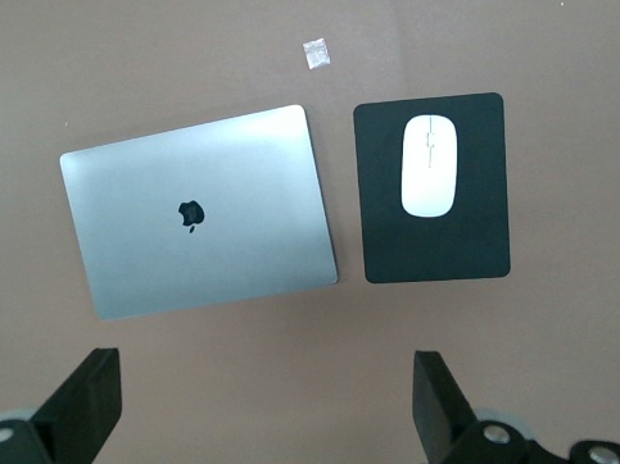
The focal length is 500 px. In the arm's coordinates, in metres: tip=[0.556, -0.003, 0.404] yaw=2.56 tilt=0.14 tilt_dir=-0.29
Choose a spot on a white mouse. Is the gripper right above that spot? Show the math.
White mouse: pixel (431, 163)
Going straight down, the gripper lands at: (337, 182)
Offset right in the image ~ 0.104 m
Offset up in the image ~ 0.022 m
Image right, in the arm's axes = (cos(yaw), sin(yaw)) = (cos(2.56), sin(2.56)) = (-0.836, 0.549)
Image up, in the arm's axes = (-sin(yaw), cos(yaw)) = (-0.549, -0.836)
Move = offset right * image right + offset up * image up = 0.104 * (-0.836, 0.549) + 0.022 * (-0.549, -0.836) = (-0.099, 0.039) m
New position = tip + move = (0.556, -0.003) + (-0.099, 0.039) = (0.457, 0.036) m
Length of the move = sqrt((-0.099)**2 + 0.039**2) = 0.106 m
Lined up (within 0.02 m)? 0.106 >= 0.02, so no
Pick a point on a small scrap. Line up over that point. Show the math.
Small scrap: pixel (318, 54)
Going straight down, the gripper lands at: (337, 182)
Offset right in the image ~ -0.021 m
Offset up in the image ~ 0.144 m
Image right, in the arm's axes = (cos(yaw), sin(yaw)) = (cos(2.56), sin(2.56)) = (-0.836, 0.549)
Image up, in the arm's axes = (-sin(yaw), cos(yaw)) = (-0.549, -0.836)
Move = offset right * image right + offset up * image up = -0.021 * (-0.836, 0.549) + 0.144 * (-0.549, -0.836) = (-0.061, -0.132) m
New position = tip + move = (0.556, -0.003) + (-0.061, -0.132) = (0.495, -0.135) m
Length of the move = sqrt((-0.061)**2 + (-0.132)**2) = 0.145 m
Lined up to begin with (within 0.02 m)? 0.145 >= 0.02, so no
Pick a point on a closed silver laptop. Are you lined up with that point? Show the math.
Closed silver laptop: pixel (200, 210)
Going straight down, the gripper lands at: (337, 182)
Offset right in the image ~ -0.158 m
Offset up in the image ~ -0.031 m
Image right, in the arm's axes = (cos(yaw), sin(yaw)) = (cos(2.56), sin(2.56)) = (-0.836, 0.549)
Image up, in the arm's axes = (-sin(yaw), cos(yaw)) = (-0.549, -0.836)
Move = offset right * image right + offset up * image up = -0.158 * (-0.836, 0.549) + (-0.031) * (-0.549, -0.836) = (0.149, -0.061) m
New position = tip + move = (0.556, -0.003) + (0.149, -0.061) = (0.705, -0.064) m
Length of the move = sqrt(0.149**2 + (-0.061)**2) = 0.161 m
Lined up (within 0.02 m)? 0.161 >= 0.02, so no
